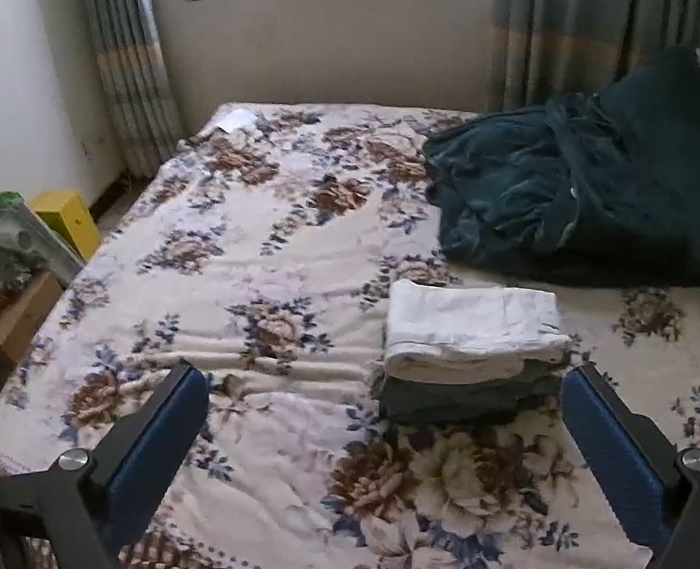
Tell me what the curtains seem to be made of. The curtains seem to be made of woven fabric.
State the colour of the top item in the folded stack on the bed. The top item in the folded stack is white.
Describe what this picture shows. A gripper's two fingers reach over a bed with a floral cover, where a small stack of folded clothes sits near a larger heap of dark fabric, with curtains and some boxes in the background.
between point 422,430 and point 310,224 which is further from camera point 310,224
